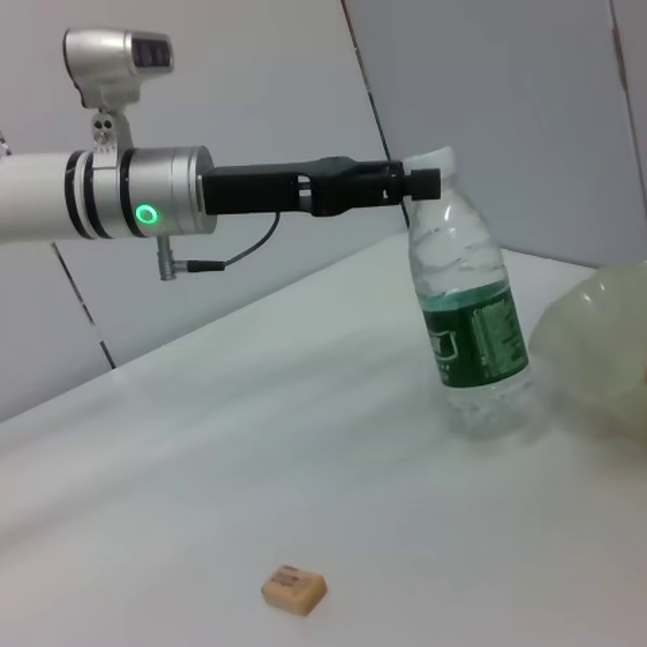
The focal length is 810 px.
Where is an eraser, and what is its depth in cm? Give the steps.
Position in the image: (294, 591)
Endpoints: (266, 582), (323, 599)
Span in the image = √((323 − 266)² + (599 − 582)²) = 59 px
Physical span ≈ 3.6 cm
Depth = focal length × physical span / span in the image = 810 × 3.6 / 59 = 49.4 cm
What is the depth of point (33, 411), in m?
0.874
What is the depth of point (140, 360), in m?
0.916
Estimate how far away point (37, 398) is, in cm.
90.1
